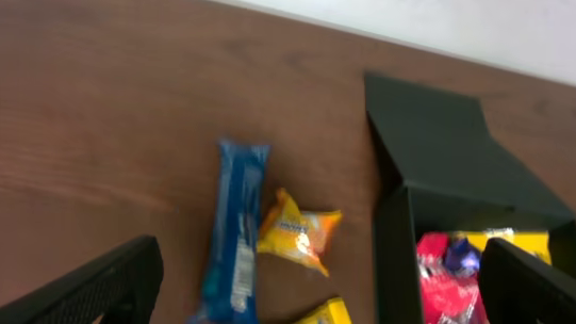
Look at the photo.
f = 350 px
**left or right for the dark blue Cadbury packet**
Left.

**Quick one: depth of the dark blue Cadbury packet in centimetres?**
26.2 cm.

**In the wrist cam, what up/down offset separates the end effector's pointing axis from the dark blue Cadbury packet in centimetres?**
15.6 cm down.

